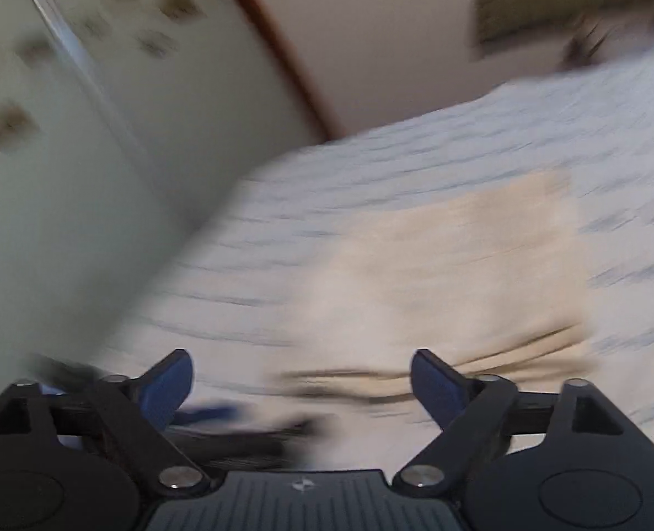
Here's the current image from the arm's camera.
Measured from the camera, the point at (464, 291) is thirty-four centimetres away.
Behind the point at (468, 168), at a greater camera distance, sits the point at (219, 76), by eighty-four centimetres.
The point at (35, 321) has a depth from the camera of eighty centimetres.
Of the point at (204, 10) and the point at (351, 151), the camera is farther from the point at (204, 10).
